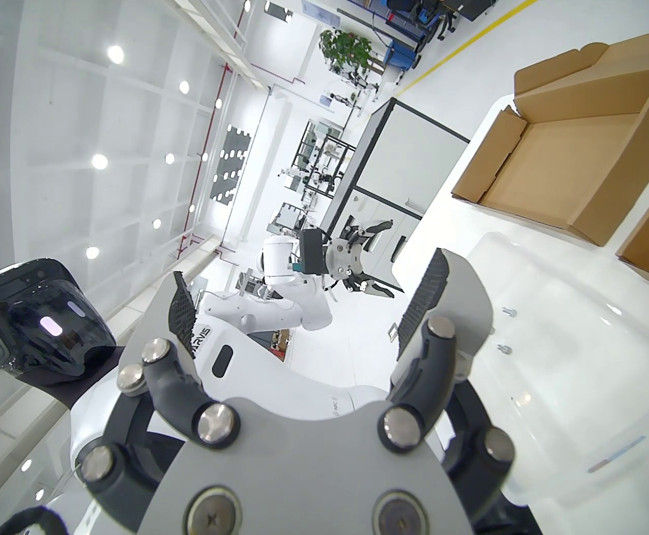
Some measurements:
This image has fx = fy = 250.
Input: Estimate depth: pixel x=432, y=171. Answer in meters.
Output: 1.08 m
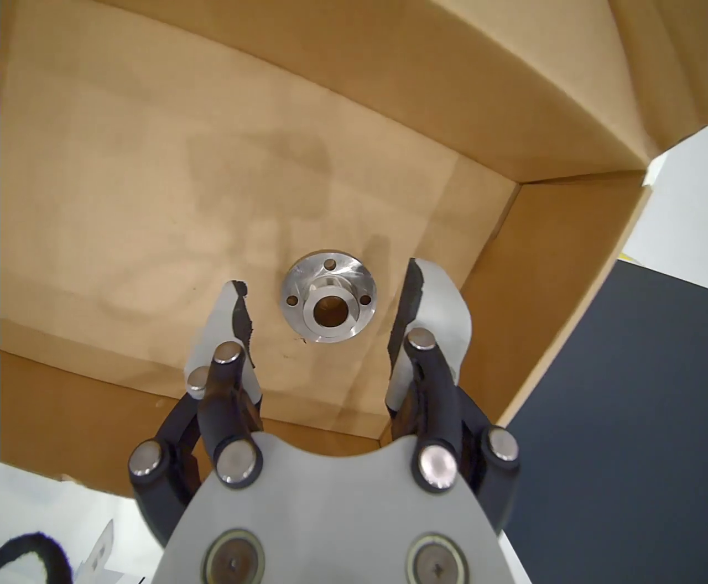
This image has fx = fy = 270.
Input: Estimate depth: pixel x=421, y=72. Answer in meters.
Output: 0.09 m
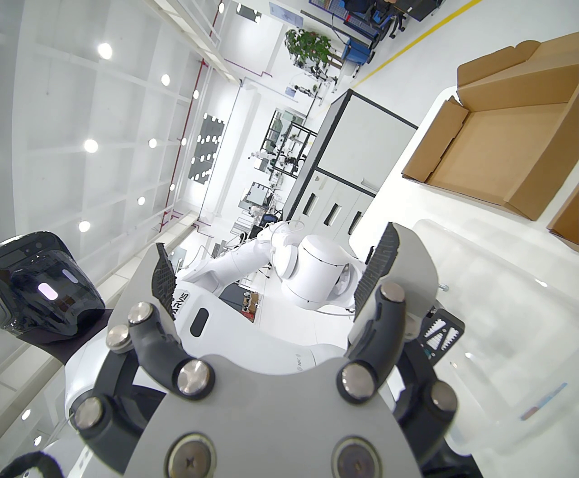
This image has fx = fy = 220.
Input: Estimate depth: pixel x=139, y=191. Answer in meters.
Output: 4.61 m
